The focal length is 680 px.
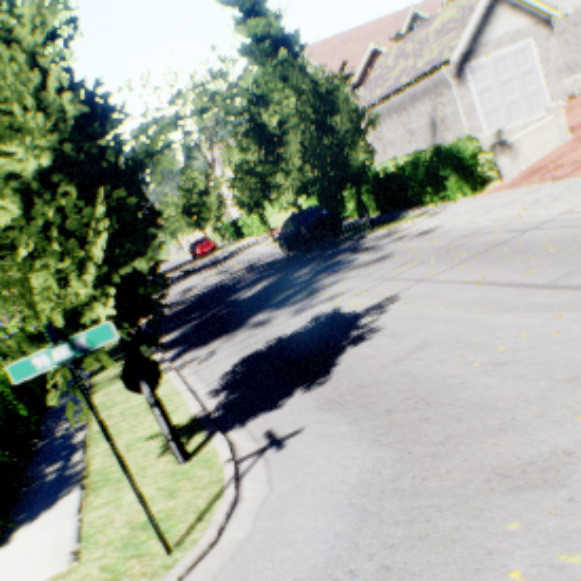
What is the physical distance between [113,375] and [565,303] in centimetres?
1274

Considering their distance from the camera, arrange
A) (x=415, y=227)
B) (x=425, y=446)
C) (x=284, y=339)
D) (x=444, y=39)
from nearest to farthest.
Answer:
(x=425, y=446) < (x=284, y=339) < (x=415, y=227) < (x=444, y=39)

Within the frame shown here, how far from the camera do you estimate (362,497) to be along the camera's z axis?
20.0 feet

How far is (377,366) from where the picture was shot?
32.6 feet

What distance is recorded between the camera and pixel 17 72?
7.10 metres

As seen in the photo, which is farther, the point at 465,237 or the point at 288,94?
the point at 288,94

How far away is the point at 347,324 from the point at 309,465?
624 centimetres

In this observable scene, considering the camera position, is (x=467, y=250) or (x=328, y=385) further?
(x=467, y=250)

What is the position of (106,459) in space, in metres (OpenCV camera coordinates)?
(-2.91, 2.72, 10.53)

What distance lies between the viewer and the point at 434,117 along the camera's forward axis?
3196 centimetres

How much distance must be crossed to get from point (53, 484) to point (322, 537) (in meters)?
6.24

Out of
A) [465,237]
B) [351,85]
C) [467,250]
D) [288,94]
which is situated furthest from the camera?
[351,85]

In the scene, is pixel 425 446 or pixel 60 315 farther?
pixel 60 315

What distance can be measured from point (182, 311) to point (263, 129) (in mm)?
10942

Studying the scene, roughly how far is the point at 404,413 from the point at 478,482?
219 cm

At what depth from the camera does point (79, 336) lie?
6108mm

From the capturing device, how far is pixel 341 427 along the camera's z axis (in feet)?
26.4

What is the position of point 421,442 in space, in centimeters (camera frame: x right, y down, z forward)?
(135, 158, 673)

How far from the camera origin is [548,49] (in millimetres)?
30582

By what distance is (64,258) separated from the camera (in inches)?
308

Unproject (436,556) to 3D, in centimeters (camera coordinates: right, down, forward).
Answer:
(108, 198, 473)

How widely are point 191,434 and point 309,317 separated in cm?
603

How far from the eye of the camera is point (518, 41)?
30176 mm
